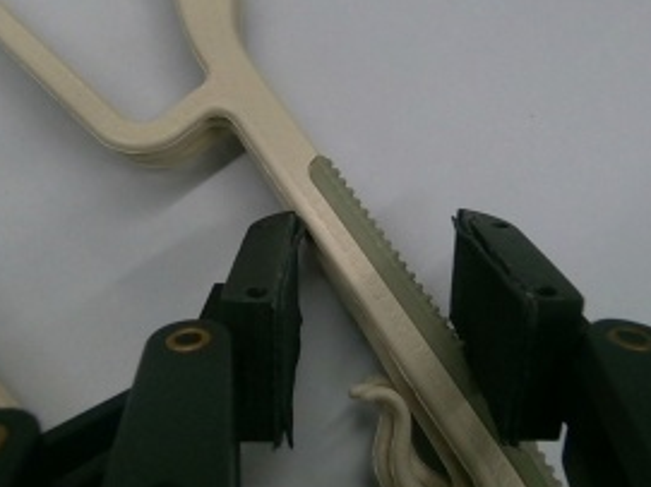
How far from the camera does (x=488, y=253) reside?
8.2 centimetres

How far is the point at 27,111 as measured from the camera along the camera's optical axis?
0.118 meters

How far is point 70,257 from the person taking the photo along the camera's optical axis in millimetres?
108

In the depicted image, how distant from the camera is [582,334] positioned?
70 millimetres

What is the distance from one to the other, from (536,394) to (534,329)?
1.0cm

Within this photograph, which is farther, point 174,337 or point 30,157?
point 30,157

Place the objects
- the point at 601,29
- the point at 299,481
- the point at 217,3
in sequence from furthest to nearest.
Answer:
the point at 601,29 > the point at 217,3 > the point at 299,481

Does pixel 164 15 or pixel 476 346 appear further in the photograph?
pixel 164 15

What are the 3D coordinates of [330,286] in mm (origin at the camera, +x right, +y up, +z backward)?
(1, -9, -113)

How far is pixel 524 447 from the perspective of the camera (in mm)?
85

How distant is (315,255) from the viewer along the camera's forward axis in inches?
4.43

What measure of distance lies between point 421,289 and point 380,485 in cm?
3.9

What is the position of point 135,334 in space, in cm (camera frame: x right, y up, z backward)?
(-3.8, -1.8, -10.4)

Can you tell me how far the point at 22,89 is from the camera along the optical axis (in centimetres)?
12.0

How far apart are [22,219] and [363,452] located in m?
0.085

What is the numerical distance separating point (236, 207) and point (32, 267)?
4.4 cm

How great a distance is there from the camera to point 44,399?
0.321ft

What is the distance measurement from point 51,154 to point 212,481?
0.094 meters

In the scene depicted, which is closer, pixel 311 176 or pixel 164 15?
pixel 311 176

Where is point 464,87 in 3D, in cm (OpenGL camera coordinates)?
(3.7, 4.2, -13.7)

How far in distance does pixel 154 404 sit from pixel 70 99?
0.084m

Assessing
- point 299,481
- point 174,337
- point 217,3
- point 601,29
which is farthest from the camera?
point 601,29

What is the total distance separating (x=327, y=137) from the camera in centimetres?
12.6
